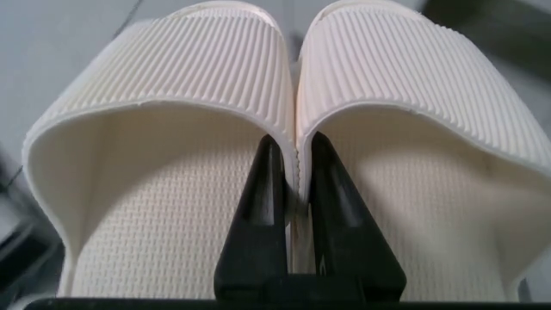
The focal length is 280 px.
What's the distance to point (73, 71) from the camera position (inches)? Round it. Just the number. 34
